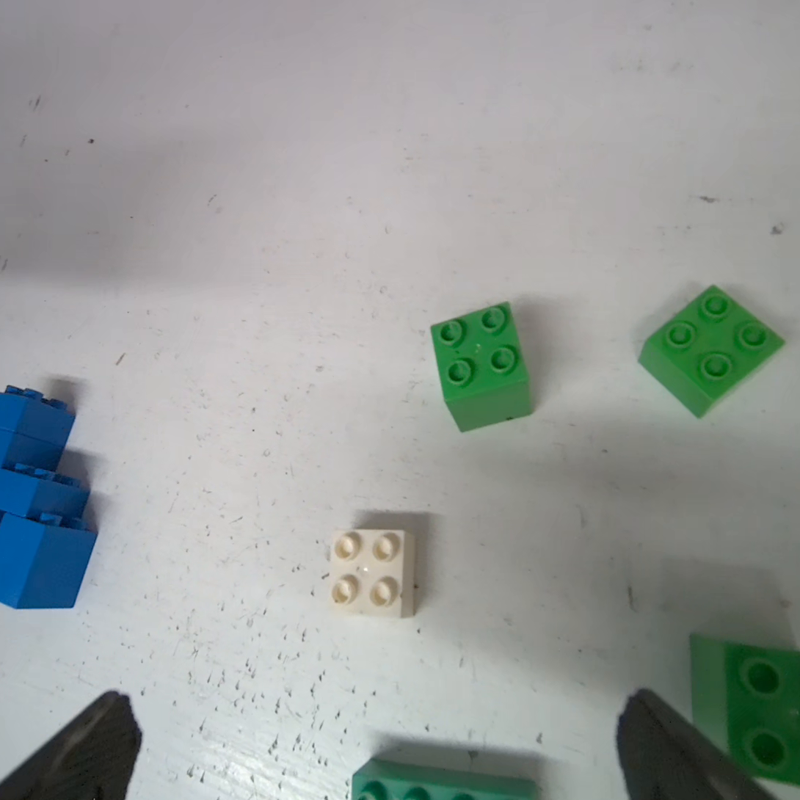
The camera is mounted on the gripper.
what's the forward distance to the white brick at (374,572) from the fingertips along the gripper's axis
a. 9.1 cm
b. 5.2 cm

a

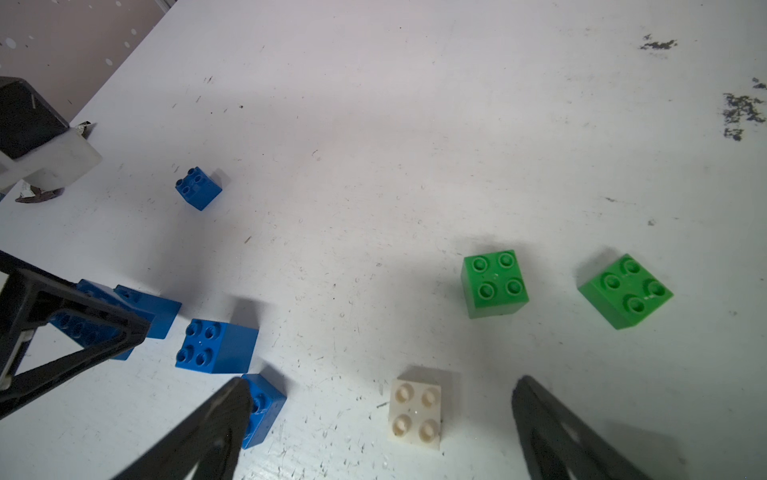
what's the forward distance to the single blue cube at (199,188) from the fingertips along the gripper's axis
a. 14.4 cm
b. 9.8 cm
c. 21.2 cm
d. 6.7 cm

c

